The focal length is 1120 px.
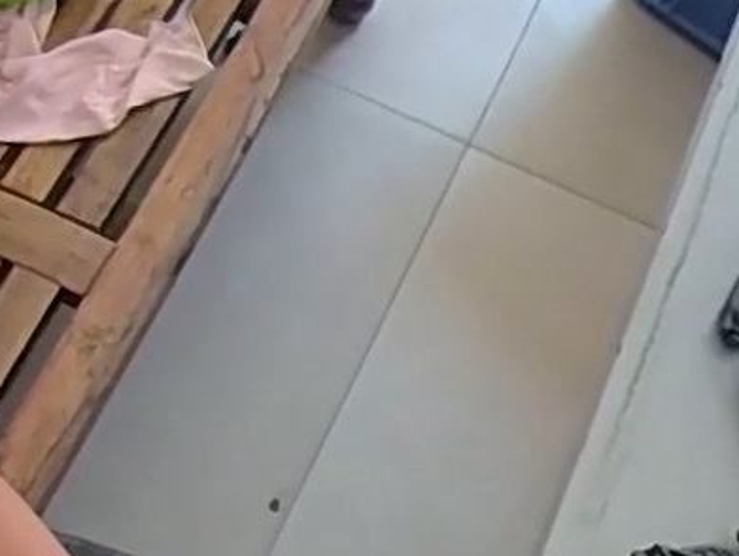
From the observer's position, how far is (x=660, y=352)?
1.701ft

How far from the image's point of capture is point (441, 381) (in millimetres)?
1113

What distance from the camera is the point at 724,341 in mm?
522

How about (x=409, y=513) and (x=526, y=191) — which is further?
(x=526, y=191)

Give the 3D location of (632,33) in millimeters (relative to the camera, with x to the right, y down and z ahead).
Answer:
(325, -307, 1442)

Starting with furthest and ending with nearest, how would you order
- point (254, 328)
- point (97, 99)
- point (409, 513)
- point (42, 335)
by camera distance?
point (254, 328) > point (409, 513) > point (97, 99) > point (42, 335)

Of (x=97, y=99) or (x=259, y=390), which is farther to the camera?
(x=259, y=390)

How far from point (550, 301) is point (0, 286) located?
1.919 feet

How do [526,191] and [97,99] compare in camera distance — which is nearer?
[97,99]

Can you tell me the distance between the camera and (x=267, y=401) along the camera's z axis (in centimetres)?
109.5

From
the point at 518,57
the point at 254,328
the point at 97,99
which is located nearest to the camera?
the point at 97,99

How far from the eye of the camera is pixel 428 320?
1.163 metres

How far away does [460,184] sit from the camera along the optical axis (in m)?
1.258

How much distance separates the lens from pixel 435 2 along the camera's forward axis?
1431 mm

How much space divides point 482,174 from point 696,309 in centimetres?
74.9

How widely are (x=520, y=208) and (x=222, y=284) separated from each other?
333 mm

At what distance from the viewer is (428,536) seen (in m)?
1.003

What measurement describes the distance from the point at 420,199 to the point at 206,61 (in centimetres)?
41.5

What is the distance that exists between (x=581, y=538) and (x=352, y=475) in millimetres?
605

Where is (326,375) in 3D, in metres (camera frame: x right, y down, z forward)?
(-0.045, 0.096, 1.127)

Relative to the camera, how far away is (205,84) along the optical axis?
865mm

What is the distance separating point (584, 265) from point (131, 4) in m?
0.538

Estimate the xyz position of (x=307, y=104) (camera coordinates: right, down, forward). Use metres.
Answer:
(-0.073, -0.201, 1.295)
